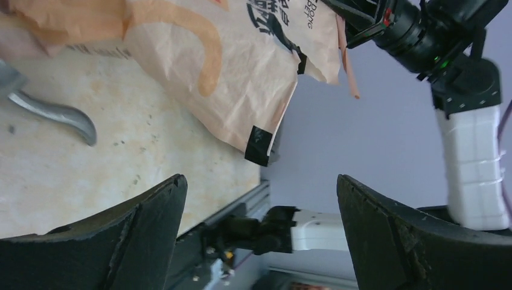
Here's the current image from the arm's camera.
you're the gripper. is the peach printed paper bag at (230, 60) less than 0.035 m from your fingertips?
nope
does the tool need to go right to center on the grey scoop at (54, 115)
nope
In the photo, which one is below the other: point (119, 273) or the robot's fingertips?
Point (119, 273) appears below the robot's fingertips in the photo.
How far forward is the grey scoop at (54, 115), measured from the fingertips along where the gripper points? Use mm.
The approach-axis offset between the TCP and the grey scoop at (54, 115) is 77 mm.
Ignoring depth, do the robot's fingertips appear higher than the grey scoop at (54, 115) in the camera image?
Nope.
